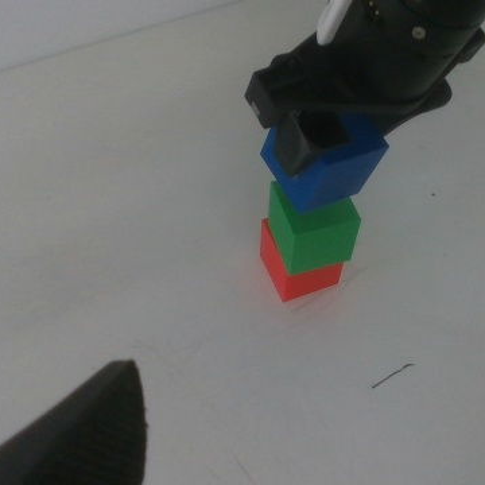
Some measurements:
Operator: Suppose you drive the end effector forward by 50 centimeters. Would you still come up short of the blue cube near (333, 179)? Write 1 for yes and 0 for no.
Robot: 0
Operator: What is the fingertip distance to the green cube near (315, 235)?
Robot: approximately 30.2 centimeters
